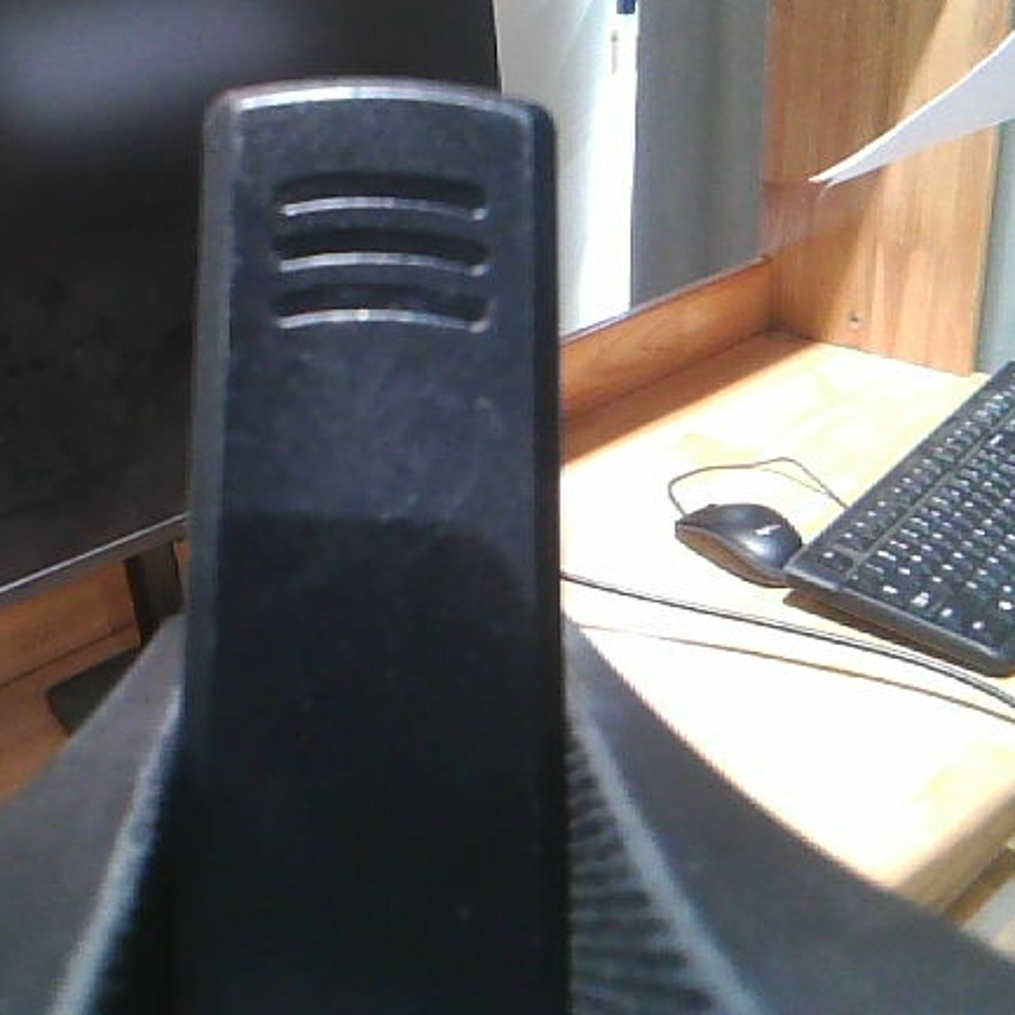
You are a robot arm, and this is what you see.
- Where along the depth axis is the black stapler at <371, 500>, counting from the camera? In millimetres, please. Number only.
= 89
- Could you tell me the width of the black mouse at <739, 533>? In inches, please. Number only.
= 2
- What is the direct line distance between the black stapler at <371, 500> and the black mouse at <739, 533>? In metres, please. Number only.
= 0.82
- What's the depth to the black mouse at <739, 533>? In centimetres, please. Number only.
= 85
